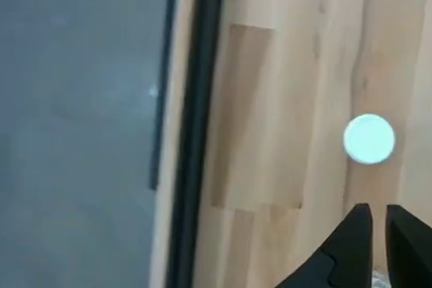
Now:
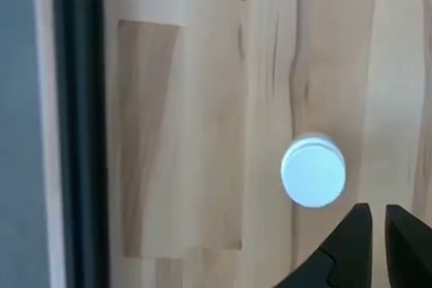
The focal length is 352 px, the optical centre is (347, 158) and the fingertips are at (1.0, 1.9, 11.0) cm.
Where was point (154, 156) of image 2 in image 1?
[243, 126]
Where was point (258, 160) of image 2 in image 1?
[322, 135]
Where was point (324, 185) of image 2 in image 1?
[378, 146]
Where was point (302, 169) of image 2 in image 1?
[362, 133]
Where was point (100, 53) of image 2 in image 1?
[215, 48]
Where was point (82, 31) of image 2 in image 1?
[207, 31]
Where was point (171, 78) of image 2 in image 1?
[263, 69]
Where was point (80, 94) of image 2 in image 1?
[199, 76]
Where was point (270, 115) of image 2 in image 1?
[334, 101]
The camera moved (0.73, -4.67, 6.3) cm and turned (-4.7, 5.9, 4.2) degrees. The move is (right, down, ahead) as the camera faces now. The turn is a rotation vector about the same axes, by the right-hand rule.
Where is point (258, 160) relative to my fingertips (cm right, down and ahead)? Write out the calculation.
In image 1: (322, 135)
Lens distortion: small
With the camera's turn undone = (322, 135) rotated by (4.7, -5.9, -4.2) degrees = (282, 109)
Shift in y = 109 - 160 = -51 px
Pixels from centre = 109 - 158 = -49 px
Depth = (focal length * move down - pixels from centre * move ahead) / shift = (352 * (-4.67) - (-49) * 6.3) / (-51) = (-1643.84 - (-308.7)) / (-51) = -1335.14 / (-51) = 26.2 cm
Right of the camera = (x - centre x) * depth / focal length = (258 - 347) * 26.2 / 352 = -6.6 cm
Down from the camera = (y - centre y) * depth / focal length = (160 - 158) * 26.2 / 352 = 0.1 cm
Offset = (right, down, depth) - fingertips = (-6.6, 0.1, 26.2) - (1.0, 1.9, 11.0) = (-7.6, -1.8, 15.2) cm
Between the fingers? no
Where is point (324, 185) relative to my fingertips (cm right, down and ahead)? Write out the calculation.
In image 1: (378, 146)
Lens distortion: small
With the camera's turn undone = (378, 146) rotated by (4.7, -5.9, -4.2) degrees = (340, 116)
Shift in y = 116 - 185 = -69 px
Pixels from centre = 116 - 158 = -42 px
Depth = (focal length * move down - pixels from centre * move ahead) / shift = (352 * (-4.67) - (-42) * 6.3) / (-69) = (-1643.84 - (-264.6)) / (-69) = -1379.24 / (-69) = 20.0 cm
Right of the camera = (x - centre x) * depth / focal length = (324 - 347) * 20.0 / 352 = -1.3 cm
Down from the camera = (y - centre y) * depth / focal length = (185 - 158) * 20.0 / 352 = 1.5 cm
Offset = (right, down, depth) - fingertips = (-1.3, 1.5, 20.0) - (1.0, 1.9, 11.0) = (-2.3, -0.4, 9.0) cm
Between the fingers? no
